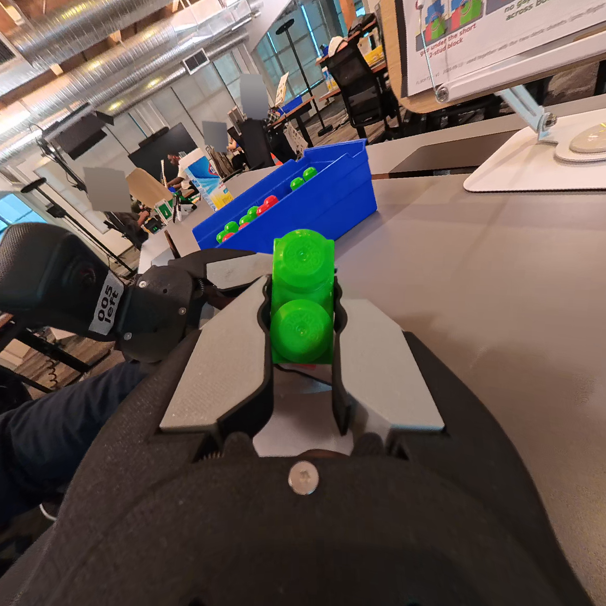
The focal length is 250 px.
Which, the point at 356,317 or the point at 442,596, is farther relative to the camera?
the point at 356,317

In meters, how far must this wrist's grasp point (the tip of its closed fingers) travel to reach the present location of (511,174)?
0.323

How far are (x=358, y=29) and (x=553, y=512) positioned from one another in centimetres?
565.4

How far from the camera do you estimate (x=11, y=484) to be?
27.1 centimetres

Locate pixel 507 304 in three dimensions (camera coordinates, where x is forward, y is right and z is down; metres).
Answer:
(0.198, 0.159, 0.001)

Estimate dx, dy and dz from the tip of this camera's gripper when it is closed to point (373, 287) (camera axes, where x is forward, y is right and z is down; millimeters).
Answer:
(134, 79, -3)

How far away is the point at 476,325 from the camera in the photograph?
19.8 cm

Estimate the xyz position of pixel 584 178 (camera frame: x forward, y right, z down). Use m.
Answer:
(0.245, 0.271, -0.120)

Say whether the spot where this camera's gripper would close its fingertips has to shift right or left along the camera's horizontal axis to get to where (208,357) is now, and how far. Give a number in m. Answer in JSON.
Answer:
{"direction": "left", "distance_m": 0.030}

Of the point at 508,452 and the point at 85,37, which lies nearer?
the point at 508,452

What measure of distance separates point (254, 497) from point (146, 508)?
1.9 centimetres

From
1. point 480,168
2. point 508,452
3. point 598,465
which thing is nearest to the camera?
point 508,452

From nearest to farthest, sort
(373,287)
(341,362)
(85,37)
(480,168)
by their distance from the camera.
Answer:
(341,362)
(373,287)
(480,168)
(85,37)

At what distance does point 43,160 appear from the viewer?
16.067 feet

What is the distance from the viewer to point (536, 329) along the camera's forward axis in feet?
0.577

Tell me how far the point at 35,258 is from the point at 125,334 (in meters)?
0.083

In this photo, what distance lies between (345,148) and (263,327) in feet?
1.291

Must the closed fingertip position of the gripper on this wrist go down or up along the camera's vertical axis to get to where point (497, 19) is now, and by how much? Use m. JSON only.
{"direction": "up", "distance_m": 0.209}

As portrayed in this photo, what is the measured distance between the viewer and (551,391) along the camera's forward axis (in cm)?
14.9

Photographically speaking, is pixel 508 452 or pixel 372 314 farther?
pixel 372 314

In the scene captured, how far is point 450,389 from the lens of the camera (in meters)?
0.072

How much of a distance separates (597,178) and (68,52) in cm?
518.8

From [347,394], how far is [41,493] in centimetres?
43.1

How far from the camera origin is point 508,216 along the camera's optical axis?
0.262 meters

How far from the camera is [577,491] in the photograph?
11.9 cm

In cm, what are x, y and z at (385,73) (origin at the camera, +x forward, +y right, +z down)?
(224.6, 72.9, -202.8)

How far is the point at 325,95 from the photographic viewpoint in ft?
9.120
